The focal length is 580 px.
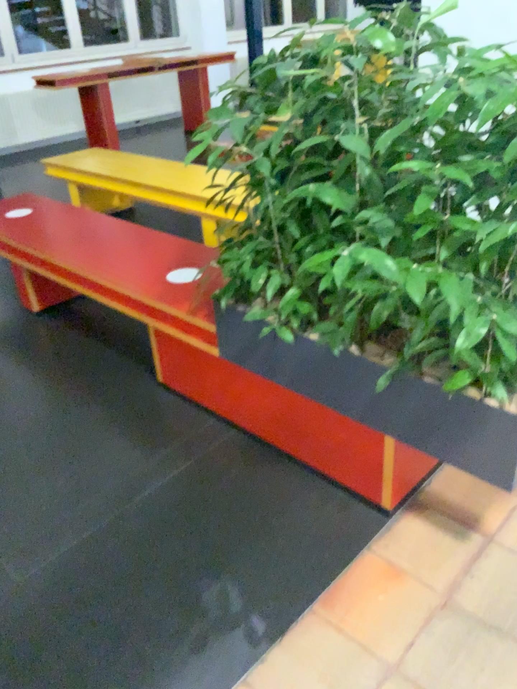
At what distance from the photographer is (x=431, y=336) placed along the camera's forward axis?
1.34 metres

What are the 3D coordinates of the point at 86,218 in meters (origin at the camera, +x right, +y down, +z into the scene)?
(-0.91, -0.64, 3.09)

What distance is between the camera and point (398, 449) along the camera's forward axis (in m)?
1.63

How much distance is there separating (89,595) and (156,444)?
63cm

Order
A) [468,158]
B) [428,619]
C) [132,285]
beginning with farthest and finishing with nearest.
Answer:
[132,285] → [428,619] → [468,158]

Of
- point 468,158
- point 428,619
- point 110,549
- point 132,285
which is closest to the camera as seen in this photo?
point 468,158

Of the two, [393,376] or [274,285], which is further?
[274,285]

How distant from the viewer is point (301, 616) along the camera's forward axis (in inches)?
57.6

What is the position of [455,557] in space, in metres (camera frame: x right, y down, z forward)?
(0.54, 0.60, 1.58)

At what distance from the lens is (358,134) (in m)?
1.37

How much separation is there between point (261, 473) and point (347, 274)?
3.14ft

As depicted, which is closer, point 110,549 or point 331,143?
point 331,143

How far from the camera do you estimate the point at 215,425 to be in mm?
2170

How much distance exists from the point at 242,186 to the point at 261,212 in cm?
17

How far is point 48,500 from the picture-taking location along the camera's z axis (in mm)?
1878

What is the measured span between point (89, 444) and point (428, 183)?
4.94 feet

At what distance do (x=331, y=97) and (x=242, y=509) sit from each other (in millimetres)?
1207

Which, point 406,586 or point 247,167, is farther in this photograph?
point 247,167

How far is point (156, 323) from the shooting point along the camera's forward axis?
7.14 feet

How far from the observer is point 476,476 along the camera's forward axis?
4.59ft

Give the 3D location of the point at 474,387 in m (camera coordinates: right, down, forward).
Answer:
(0.48, 0.11, 1.29)

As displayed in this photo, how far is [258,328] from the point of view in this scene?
1.75 m

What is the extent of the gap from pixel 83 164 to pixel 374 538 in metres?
3.66
